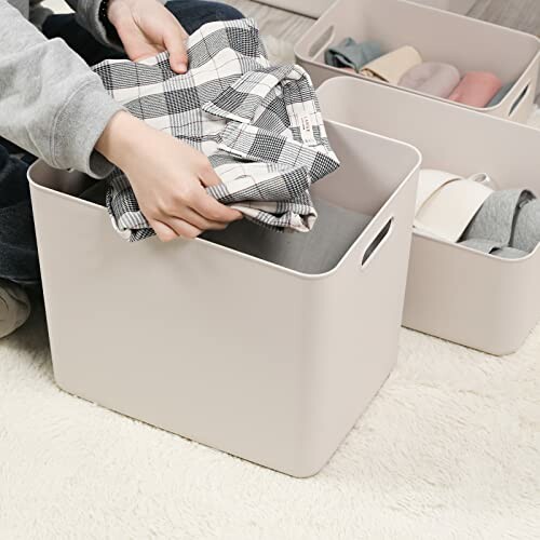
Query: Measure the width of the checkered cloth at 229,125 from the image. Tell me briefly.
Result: In reality, the checkered cloth at 229,125 is 0.9 ft wide.
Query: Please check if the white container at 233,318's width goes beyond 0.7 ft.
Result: Yes.
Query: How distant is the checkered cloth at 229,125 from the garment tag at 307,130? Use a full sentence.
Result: Measured in 3D, the distance from the garment tag at 307,130 to the checkered cloth at 229,125 is 0.3 ft.
